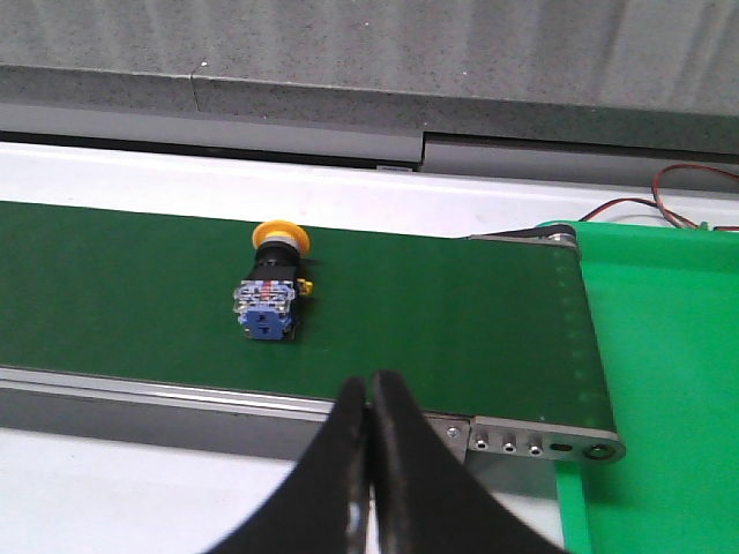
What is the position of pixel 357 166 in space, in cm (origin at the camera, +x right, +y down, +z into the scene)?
(-0.9, -10.4, 61.2)

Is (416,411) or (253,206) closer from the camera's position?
(416,411)

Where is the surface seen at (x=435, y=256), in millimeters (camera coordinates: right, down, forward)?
(50, -5, 405)

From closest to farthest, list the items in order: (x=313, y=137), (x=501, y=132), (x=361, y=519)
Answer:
(x=361, y=519)
(x=501, y=132)
(x=313, y=137)

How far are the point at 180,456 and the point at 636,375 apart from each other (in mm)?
319

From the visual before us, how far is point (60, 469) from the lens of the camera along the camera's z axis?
0.358 meters

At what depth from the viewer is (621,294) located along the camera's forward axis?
0.471m

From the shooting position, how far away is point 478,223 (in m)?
0.541

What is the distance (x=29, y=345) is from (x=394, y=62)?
0.412 m

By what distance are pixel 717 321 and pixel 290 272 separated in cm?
34.0

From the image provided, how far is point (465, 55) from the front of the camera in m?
0.590

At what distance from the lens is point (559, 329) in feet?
1.172

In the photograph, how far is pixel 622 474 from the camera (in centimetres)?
35.7

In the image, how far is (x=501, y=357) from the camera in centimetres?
34.2

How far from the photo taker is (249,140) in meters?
0.604

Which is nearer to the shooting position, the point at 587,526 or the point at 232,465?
the point at 587,526

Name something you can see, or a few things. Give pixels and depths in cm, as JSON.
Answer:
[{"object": "bright green tray", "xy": [664, 382], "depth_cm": 40.7}]

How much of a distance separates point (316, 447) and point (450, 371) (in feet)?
0.848
